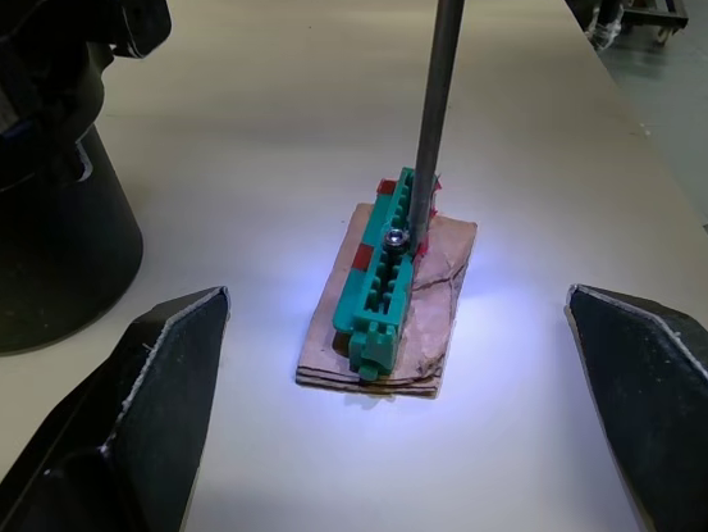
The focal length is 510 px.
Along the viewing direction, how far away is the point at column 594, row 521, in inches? 3.2 inches
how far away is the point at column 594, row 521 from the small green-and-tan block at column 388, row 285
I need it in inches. 2.1 inches
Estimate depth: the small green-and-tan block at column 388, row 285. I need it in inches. 3.8 inches
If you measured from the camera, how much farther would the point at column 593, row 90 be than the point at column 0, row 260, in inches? 3.3 inches
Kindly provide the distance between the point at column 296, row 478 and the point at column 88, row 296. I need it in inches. 2.2 inches
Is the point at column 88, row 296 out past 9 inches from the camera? no
